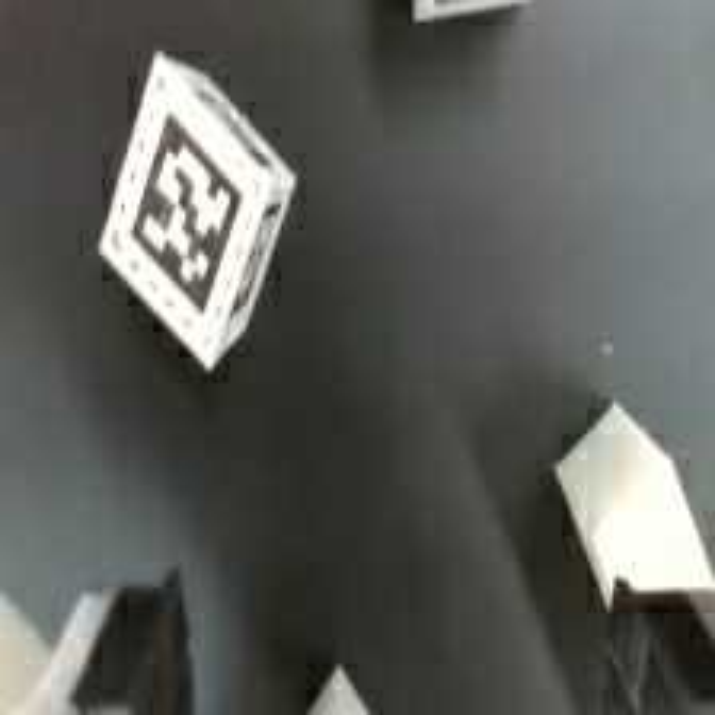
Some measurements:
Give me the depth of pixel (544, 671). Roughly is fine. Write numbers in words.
One hundred fifty-nine millimetres.

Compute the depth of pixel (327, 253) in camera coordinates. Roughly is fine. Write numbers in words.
One hundred forty-seven millimetres.

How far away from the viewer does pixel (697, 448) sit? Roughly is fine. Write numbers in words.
One hundred forty-eight millimetres.

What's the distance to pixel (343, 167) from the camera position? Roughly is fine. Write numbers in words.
One hundred forty-four millimetres.

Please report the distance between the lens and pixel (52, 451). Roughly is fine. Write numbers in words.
One hundred fifty-nine millimetres.

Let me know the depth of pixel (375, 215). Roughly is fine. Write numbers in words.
One hundred forty-five millimetres.

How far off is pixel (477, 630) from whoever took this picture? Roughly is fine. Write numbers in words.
One hundred fifty-eight millimetres.

